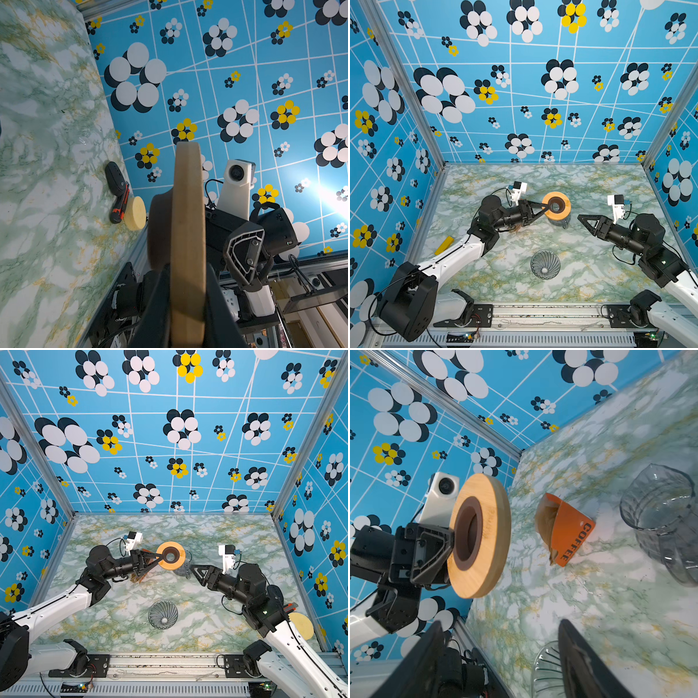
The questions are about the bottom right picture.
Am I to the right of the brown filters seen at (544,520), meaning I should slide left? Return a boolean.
false
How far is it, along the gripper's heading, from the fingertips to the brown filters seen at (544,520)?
279 mm
